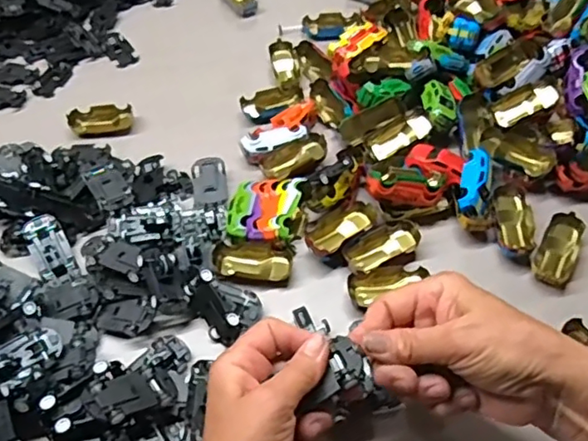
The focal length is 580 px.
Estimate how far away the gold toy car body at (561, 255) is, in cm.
47.6
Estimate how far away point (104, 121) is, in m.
0.58
